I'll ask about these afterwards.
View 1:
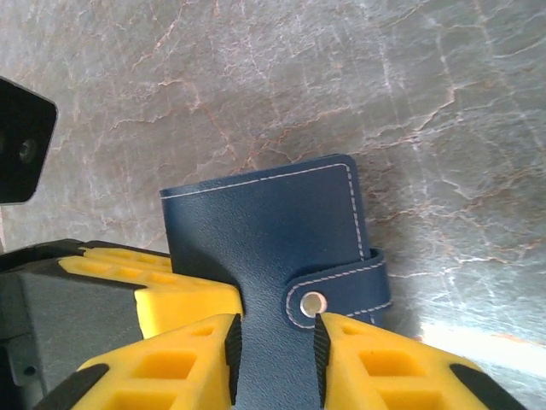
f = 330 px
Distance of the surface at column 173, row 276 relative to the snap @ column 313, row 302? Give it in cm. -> 5.1 centimetres.
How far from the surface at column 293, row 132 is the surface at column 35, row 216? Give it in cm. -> 35.9 centimetres.
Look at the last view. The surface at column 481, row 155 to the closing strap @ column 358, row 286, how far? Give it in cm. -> 6.6 centimetres.
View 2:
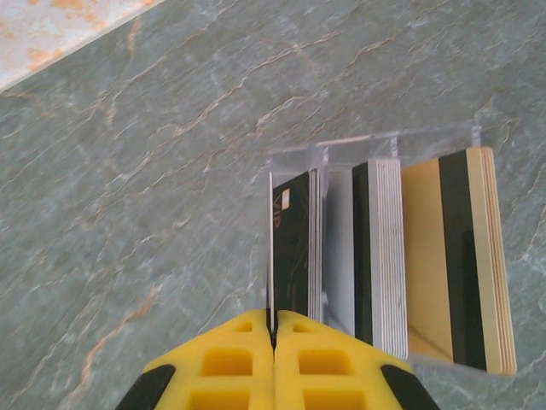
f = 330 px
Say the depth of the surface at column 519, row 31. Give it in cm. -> 20.5 centimetres.
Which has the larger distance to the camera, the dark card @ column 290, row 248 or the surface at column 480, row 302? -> The dark card @ column 290, row 248.
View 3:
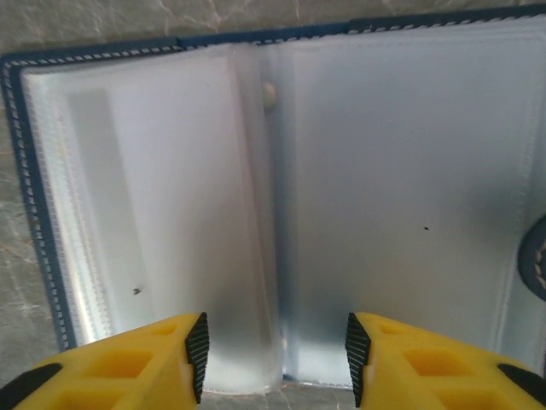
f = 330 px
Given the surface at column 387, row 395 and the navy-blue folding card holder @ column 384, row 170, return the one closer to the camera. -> The surface at column 387, row 395.
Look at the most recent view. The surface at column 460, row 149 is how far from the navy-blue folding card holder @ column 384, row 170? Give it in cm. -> 2.0 centimetres.
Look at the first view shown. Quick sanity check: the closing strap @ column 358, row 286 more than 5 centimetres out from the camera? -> Yes.
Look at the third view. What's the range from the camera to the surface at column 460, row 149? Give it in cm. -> 8.5 centimetres.
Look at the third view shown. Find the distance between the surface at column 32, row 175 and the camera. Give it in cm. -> 10.5 centimetres.
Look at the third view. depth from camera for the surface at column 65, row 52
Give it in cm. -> 9.7 centimetres.
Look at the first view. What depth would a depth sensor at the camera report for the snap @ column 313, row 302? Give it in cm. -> 11.8 centimetres.
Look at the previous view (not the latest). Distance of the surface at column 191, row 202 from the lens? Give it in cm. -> 24.4 centimetres.
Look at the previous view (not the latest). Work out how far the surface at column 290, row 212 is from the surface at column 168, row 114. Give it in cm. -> 14.7 centimetres.
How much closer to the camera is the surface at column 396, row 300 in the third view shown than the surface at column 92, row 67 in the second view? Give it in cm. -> 20.3 centimetres.
